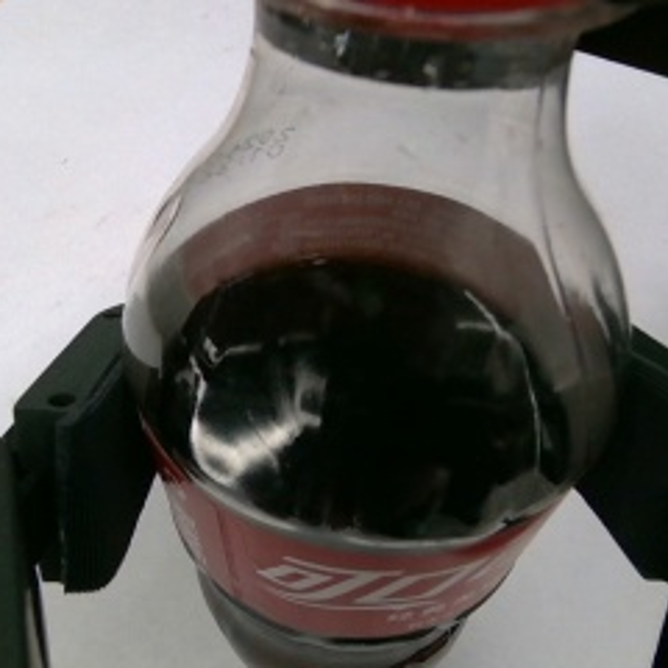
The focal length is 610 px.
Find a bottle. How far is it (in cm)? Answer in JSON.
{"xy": [377, 321], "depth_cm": 6.7}
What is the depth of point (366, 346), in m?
0.067
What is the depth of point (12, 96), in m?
0.350
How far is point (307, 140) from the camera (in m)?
0.064
